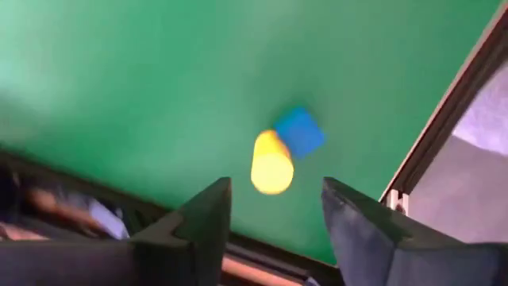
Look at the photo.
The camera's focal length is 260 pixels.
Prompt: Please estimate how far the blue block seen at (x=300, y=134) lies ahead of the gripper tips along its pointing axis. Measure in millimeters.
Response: 101 mm

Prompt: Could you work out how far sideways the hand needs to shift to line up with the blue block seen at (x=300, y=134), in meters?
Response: 0.025 m right

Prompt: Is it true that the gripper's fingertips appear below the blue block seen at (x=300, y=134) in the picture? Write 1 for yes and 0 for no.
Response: 1

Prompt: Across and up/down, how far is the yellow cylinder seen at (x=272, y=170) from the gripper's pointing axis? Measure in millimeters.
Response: 2 mm right; 24 mm down

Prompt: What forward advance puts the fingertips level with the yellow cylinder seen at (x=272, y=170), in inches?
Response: 2.7 in

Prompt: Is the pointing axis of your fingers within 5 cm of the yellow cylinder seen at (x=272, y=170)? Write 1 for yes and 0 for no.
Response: 1

